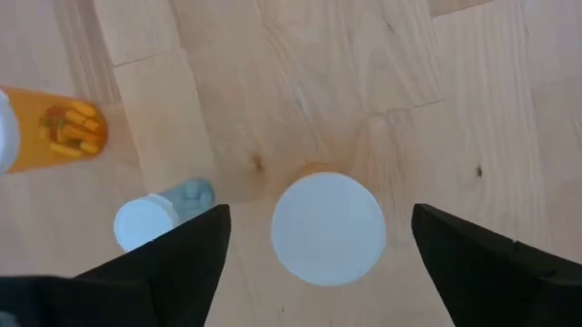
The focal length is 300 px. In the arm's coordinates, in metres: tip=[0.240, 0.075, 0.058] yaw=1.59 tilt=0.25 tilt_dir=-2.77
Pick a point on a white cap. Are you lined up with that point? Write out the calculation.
White cap: pixel (329, 226)
Going straight down, the gripper lands at: (320, 213)
Error right in the picture ≈ 0.004 m
Error up in the picture ≈ -0.005 m
Picture right, in the arm's axes = (cos(yaw), sin(yaw)) = (cos(1.59), sin(1.59)) = (-0.019, 1.000)
Picture up, in the arm's axes = (-sin(yaw), cos(yaw)) = (-1.000, -0.019)
Move = error right × picture right + error up × picture up = 0.004 × (-0.019, 1.000) + (-0.005) × (-1.000, -0.019) = (0.005, 0.004) m
New position = tip + move = (0.240, 0.075) + (0.005, 0.004) = (0.245, 0.079) m
Length of the move = √(0.005² + 0.004²) = 0.006 m
Lined up (within 0.02 m)? 0.006 < 0.02, so yes
